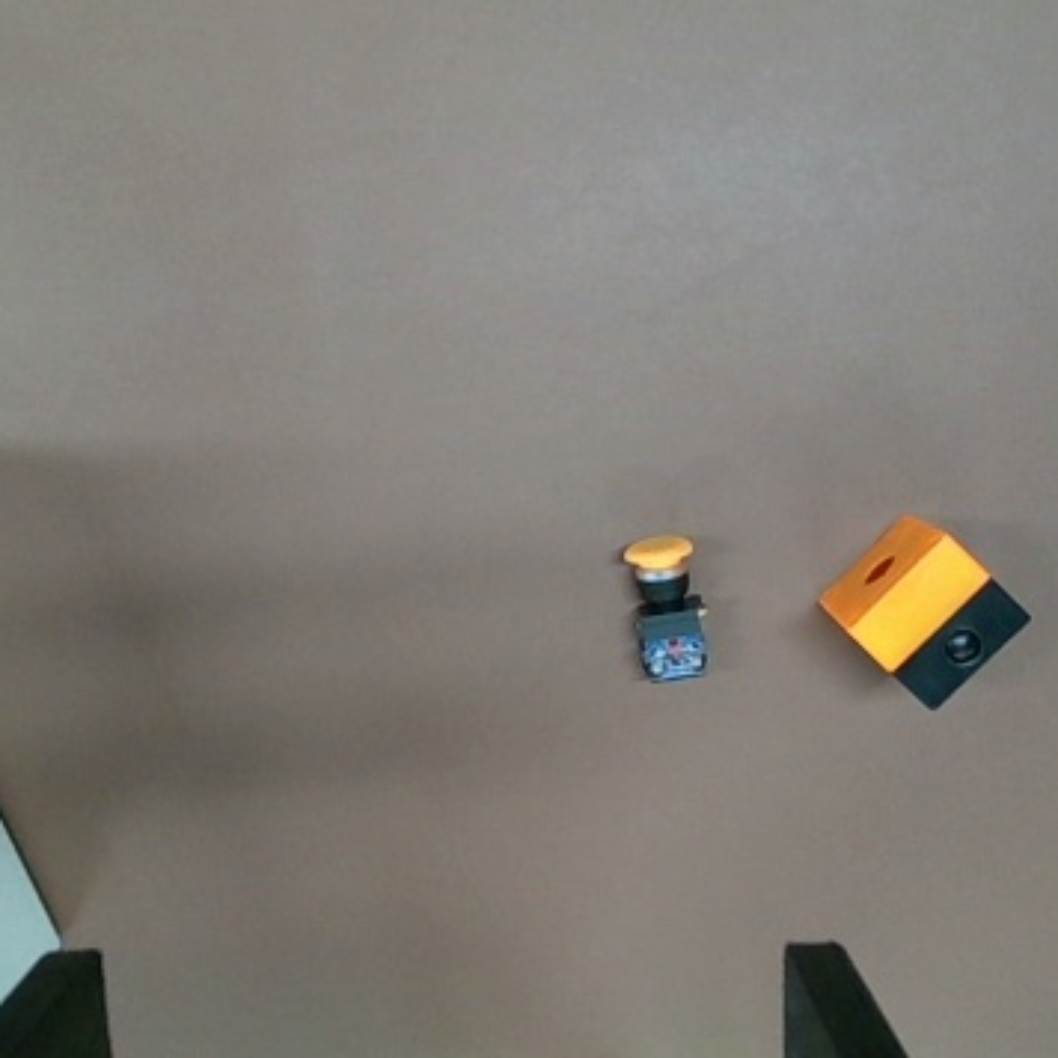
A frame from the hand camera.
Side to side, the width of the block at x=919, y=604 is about 86 mm.
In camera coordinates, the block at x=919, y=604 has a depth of 586 mm.
